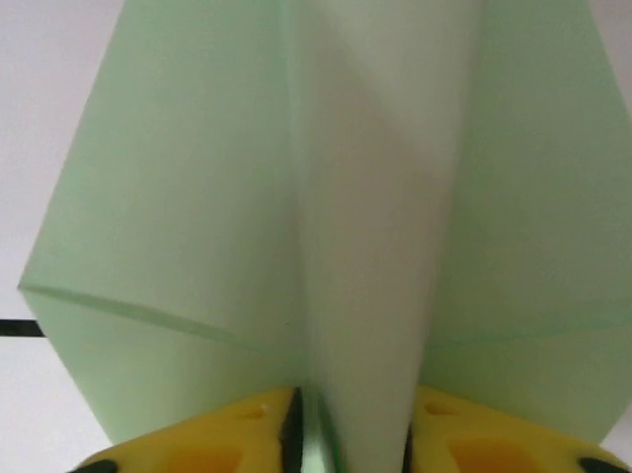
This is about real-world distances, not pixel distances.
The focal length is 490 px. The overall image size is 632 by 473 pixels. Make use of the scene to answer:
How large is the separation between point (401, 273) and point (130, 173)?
0.216 ft

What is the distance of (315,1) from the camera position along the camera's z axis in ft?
0.35

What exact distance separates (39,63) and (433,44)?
0.08 meters

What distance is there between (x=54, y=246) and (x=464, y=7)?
0.342 feet

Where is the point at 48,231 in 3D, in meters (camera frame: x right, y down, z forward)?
(-0.059, -0.001, 0.109)

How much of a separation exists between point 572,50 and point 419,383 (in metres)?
0.08

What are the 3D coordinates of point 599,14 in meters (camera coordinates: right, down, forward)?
(0.052, -0.041, 0.086)

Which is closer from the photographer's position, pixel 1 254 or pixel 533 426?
pixel 533 426

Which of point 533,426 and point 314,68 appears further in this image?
point 314,68

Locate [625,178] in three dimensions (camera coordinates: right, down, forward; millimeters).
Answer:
(63, -12, 95)

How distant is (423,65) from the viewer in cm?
10.5

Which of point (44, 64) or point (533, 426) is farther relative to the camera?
point (44, 64)

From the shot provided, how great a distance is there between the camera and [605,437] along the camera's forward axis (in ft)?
0.31

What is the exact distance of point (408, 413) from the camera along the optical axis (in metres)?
0.08

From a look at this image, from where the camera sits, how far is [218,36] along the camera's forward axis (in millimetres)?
111

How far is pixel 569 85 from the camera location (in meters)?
0.10

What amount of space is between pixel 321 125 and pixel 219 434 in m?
0.07

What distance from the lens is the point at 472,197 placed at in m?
0.10

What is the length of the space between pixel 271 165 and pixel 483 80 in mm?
50

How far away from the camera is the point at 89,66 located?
0.10 meters

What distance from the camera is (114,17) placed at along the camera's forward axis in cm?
10.1
